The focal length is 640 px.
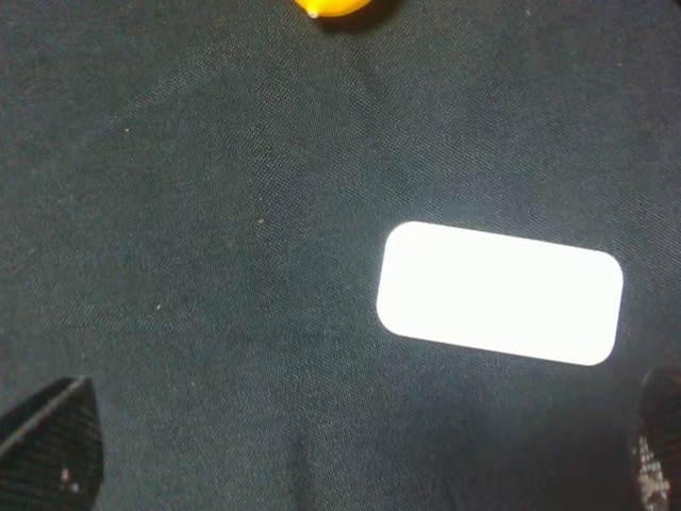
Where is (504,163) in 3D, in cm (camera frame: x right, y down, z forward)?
(8.5, -5.1, 34.6)

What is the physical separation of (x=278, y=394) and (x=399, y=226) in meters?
0.110

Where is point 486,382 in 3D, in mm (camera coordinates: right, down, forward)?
(75, 66, 345)

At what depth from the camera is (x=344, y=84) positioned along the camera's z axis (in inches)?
13.63

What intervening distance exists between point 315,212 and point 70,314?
0.139 meters

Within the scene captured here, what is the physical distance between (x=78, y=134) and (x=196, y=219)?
0.076m

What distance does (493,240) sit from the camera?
0.337 m

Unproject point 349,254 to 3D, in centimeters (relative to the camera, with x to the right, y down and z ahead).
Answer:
(0.2, -0.2, 34.5)

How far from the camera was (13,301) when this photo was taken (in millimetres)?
341

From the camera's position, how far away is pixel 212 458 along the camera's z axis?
1.115 feet

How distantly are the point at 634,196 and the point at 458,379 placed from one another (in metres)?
0.136

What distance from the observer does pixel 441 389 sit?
1.129 ft

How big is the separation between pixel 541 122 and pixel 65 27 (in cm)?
25.7

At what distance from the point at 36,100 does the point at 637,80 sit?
32.0 cm

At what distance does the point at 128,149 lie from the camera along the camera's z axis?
13.52 inches

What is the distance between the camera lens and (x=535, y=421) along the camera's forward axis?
1.132 feet

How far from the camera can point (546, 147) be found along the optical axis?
1.140 feet

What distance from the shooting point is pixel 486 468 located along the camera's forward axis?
34.3cm
